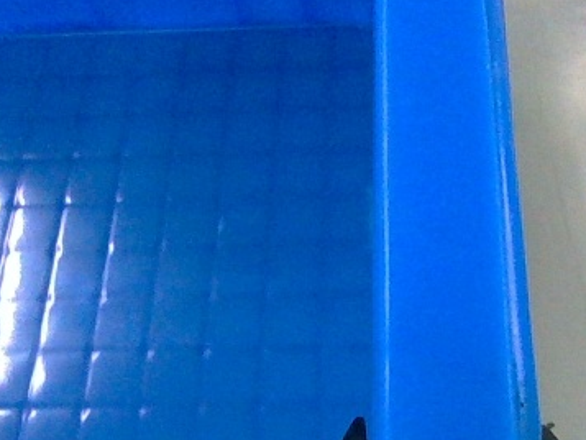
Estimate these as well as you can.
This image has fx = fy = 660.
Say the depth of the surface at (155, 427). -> 23.3 cm
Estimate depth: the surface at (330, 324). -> 23.9 cm
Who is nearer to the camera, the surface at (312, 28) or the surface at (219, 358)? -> The surface at (219, 358)
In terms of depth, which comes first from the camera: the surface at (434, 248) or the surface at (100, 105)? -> The surface at (434, 248)
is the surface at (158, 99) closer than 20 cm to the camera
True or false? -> False
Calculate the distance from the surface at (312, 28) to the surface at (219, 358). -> 14.9 cm
